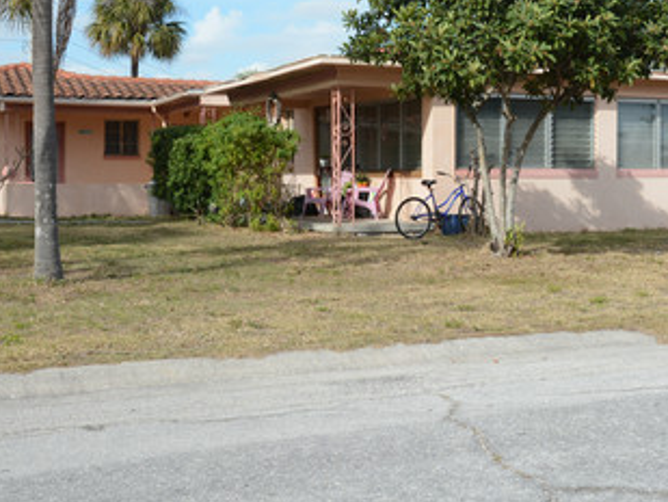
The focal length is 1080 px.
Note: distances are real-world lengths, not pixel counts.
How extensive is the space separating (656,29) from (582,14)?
92 cm

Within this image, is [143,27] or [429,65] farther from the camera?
[143,27]

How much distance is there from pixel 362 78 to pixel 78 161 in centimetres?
1260

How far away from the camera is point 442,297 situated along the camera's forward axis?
10.5 m

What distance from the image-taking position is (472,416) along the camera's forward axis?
19.6ft

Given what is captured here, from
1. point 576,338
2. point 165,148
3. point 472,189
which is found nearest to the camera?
point 576,338

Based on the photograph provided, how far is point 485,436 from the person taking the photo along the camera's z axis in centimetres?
553

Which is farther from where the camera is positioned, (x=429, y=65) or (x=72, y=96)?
(x=72, y=96)

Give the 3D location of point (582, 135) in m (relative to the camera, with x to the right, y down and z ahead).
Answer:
(4.52, -2.10, 19.17)

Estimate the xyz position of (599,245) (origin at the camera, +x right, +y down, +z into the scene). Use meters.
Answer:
(4.06, -0.07, 16.14)

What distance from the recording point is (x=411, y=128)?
18881 millimetres

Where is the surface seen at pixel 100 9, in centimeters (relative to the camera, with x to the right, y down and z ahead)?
(-837, -873, 3956)

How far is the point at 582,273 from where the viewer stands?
40.6 ft

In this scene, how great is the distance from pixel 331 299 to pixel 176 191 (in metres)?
13.3

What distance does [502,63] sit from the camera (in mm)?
12763

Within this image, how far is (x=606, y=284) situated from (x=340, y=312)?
345 centimetres

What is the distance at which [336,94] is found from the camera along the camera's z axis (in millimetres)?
18528

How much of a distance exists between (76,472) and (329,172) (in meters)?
16.5

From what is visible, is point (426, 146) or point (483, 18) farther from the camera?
point (426, 146)

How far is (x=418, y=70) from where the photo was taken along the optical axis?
13.5 m

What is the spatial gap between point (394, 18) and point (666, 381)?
805 cm

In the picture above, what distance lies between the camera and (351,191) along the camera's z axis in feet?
63.7

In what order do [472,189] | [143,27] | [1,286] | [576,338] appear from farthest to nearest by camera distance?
[143,27] → [472,189] → [1,286] → [576,338]
